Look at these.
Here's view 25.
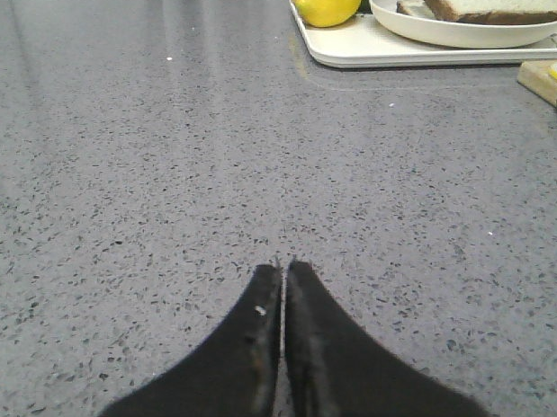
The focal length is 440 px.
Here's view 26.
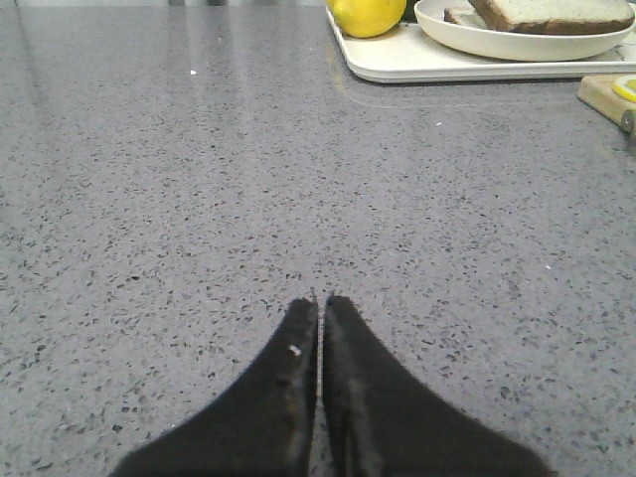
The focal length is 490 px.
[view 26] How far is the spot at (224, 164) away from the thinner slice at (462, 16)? 328 mm.
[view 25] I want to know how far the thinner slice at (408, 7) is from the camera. 472 mm.
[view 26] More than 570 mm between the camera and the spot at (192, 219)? No.
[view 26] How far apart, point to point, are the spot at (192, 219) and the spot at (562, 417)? 170 mm.
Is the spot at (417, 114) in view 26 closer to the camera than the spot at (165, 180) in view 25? No.
